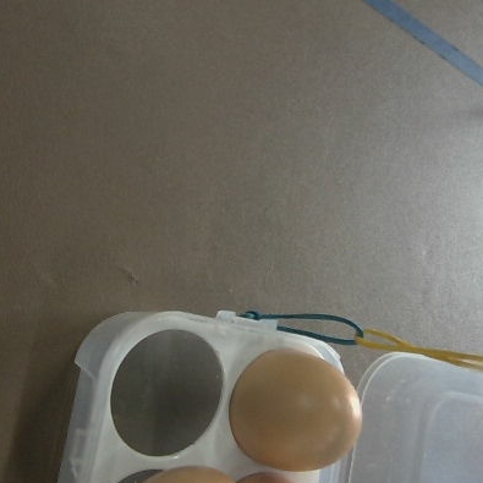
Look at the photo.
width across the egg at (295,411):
0.045 m
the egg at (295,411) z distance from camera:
0.193 m
